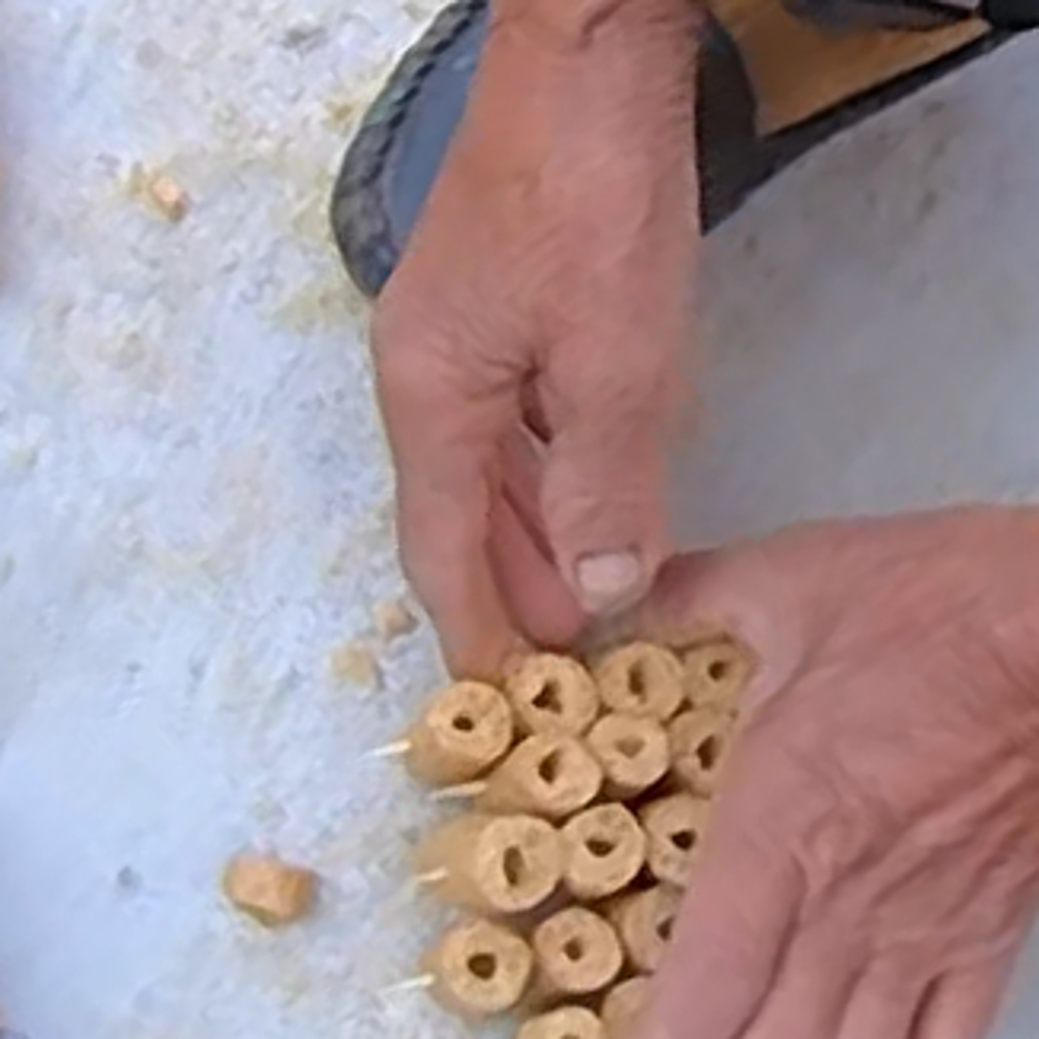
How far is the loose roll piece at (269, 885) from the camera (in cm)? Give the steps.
Edges: (222, 886), (318, 886)
Physical size ≈ 2.2 cm
Apparent size = 318 - 222 = 96 px
Focal length ≈ 1880 px
Depth = focal length · physical size / apparent size = 1880 · 2.2 / 96 = 43.1 cm
